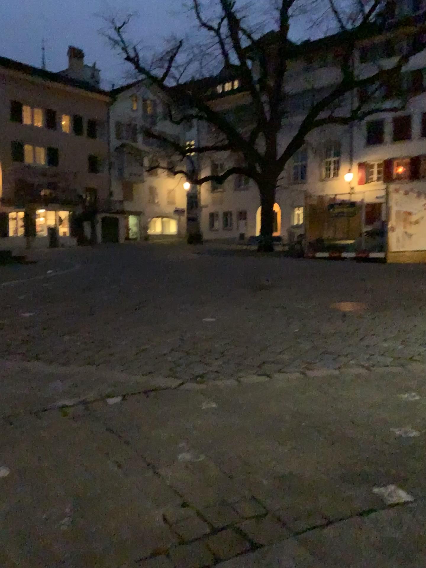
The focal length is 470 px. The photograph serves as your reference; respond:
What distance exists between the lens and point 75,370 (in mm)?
2998

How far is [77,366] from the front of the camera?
3.10 meters

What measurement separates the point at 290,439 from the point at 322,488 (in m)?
0.37

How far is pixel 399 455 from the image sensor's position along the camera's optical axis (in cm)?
173

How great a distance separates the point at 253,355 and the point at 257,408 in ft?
3.68

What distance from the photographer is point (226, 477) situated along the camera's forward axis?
1.57 m

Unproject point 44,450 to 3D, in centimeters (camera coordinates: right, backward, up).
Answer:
(-65, -181, -66)

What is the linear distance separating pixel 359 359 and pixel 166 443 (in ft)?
5.70

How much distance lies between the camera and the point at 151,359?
329 cm

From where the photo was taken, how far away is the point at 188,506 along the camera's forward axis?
1.39 m

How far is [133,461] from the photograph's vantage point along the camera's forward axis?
170 cm

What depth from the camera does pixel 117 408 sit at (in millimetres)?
2289

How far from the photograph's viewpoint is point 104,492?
58.2 inches

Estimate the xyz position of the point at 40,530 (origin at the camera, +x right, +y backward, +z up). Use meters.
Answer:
(-0.47, -1.29, -0.69)

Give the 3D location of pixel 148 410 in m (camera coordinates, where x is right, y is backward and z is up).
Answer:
(-0.30, -2.25, -0.63)

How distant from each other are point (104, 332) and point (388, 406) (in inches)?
102

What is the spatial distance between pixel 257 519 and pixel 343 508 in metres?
0.27

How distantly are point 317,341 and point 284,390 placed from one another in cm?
129
